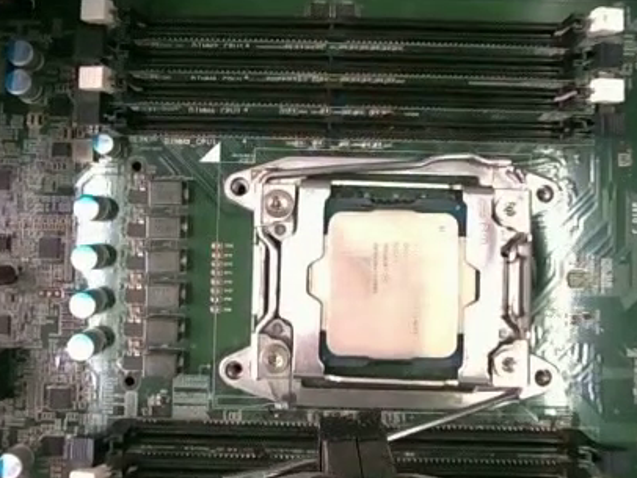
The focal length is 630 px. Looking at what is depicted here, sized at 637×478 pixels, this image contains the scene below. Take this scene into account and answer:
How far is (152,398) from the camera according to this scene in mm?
193

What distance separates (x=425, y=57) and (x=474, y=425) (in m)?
0.113

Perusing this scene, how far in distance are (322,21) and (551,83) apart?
73 millimetres

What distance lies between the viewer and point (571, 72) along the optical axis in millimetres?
184

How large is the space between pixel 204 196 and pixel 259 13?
0.195 feet

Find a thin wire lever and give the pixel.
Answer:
(455, 416)

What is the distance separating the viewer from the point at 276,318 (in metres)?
0.189

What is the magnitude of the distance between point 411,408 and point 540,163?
84mm

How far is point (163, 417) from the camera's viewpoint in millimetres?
193

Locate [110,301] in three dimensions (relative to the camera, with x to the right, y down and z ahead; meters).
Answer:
(-0.064, 0.019, 0.191)

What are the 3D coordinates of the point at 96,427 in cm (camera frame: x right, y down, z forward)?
(-6.8, 5.7, 19.3)

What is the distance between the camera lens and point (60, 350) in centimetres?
19.2

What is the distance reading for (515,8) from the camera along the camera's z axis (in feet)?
0.619

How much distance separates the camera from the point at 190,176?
0.628 ft

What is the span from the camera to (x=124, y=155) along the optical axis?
191 millimetres
